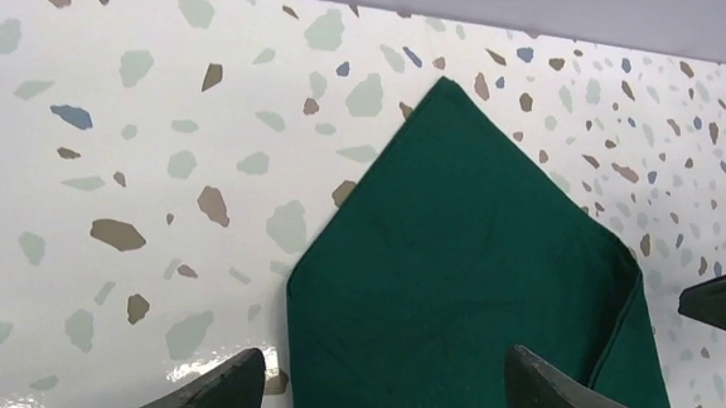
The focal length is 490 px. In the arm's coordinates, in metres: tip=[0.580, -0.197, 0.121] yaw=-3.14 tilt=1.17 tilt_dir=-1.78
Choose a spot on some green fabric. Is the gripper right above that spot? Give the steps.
Green fabric: at (455, 258)
Where the gripper would land: (299, 375)
Offset right in the picture ≈ 0.088 m
Offset up in the picture ≈ 0.071 m
Picture right, in the arm's axes = (cos(yaw), sin(yaw)) = (cos(-3.14), sin(-3.14)) = (-1.000, -0.002)
Picture up, in the arm's axes = (-sin(yaw), cos(yaw)) = (0.002, -1.000)
Move = offset right * picture right + offset up * picture up = 0.088 * (-1.000, -0.002) + 0.071 * (0.002, -1.000) = (-0.088, -0.071) m
New position = tip + move = (0.580, -0.197) + (-0.088, -0.071) = (0.492, -0.268) m
Length of the move = sqrt((-0.088)^2 + (-0.071)^2) = 0.113 m
Lined up (within 0.02 m)? 0.113 >= 0.02, so no
